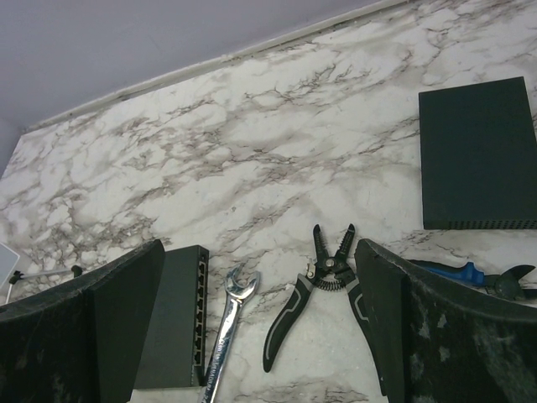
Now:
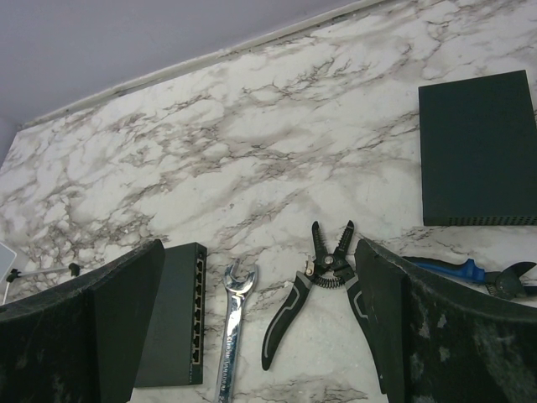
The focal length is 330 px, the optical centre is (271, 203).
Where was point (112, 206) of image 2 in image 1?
[114, 209]
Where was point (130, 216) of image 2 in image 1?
[133, 218]
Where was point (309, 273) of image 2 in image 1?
[310, 275]
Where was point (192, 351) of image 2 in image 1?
[194, 353]
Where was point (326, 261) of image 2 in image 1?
[327, 264]
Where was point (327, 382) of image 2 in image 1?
[328, 384]
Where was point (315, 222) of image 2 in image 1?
[317, 226]
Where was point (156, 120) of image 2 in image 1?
[159, 124]
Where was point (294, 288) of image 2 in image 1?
[295, 290]
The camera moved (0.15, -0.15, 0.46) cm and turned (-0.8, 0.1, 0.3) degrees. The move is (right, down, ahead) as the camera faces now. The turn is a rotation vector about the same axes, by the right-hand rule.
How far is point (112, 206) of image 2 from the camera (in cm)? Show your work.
Same point in image 1: (114, 209)
Lens distortion: small
With the camera's turn undone = (114, 209) rotated by (0.8, -0.1, -0.3) degrees = (113, 205)
Disparity in x = 113 - 112 = 1 px, too small to triangulate
Depth ≈ 54.0 cm
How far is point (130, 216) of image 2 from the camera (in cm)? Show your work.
Same point in image 1: (133, 218)
Lens distortion: small
With the camera's turn undone = (133, 218) rotated by (0.8, -0.1, -0.3) degrees = (132, 214)
Disparity in x = 132 - 130 = 2 px, too small to triangulate
Depth ≈ 51.4 cm
